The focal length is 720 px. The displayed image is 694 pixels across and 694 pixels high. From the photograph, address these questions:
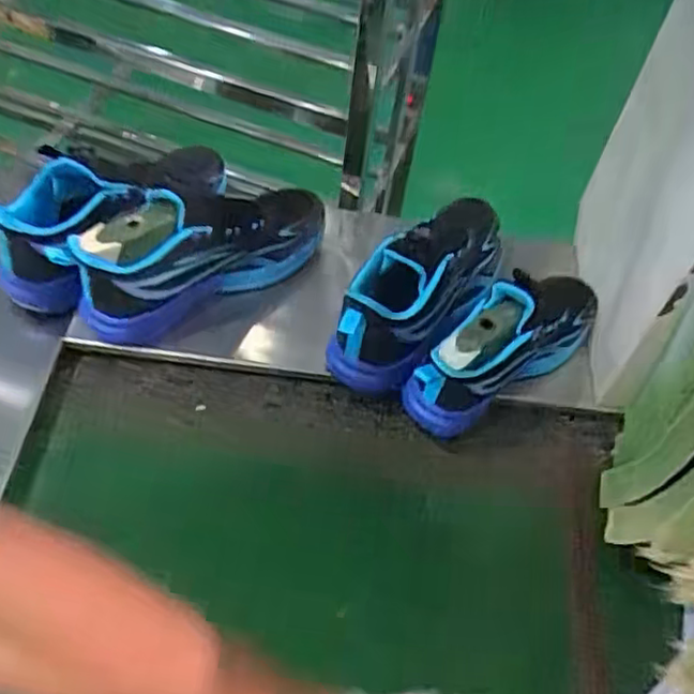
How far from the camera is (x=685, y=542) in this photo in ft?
1.74

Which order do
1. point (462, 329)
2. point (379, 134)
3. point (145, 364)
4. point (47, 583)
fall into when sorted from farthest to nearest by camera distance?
point (379, 134) → point (145, 364) → point (462, 329) → point (47, 583)

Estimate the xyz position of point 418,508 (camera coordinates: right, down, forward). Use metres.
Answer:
(0.074, 0.168, 0.753)

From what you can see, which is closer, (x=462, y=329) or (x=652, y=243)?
(x=462, y=329)

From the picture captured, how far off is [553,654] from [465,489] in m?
0.18

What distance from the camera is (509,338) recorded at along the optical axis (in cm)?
65.7

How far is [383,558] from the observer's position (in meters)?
0.75

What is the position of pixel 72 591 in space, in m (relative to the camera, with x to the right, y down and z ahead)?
(-0.124, 0.110, 0.327)

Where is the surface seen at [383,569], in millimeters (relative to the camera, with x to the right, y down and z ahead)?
(38, 231, 752)

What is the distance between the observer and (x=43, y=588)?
0.32 metres

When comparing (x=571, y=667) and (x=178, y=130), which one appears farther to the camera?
(x=178, y=130)

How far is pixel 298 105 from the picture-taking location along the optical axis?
824mm

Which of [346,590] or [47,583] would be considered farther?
[346,590]

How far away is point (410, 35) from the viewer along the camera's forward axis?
0.97 meters

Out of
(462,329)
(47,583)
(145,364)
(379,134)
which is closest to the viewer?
(47,583)

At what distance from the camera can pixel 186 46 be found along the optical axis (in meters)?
0.94

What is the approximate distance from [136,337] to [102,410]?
80 mm

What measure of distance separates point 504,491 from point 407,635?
17.9 centimetres

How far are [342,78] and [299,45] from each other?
6.4cm

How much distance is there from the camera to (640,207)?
2.532 feet

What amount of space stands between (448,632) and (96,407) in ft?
1.38

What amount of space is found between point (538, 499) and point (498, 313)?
217 millimetres

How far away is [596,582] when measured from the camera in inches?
28.34
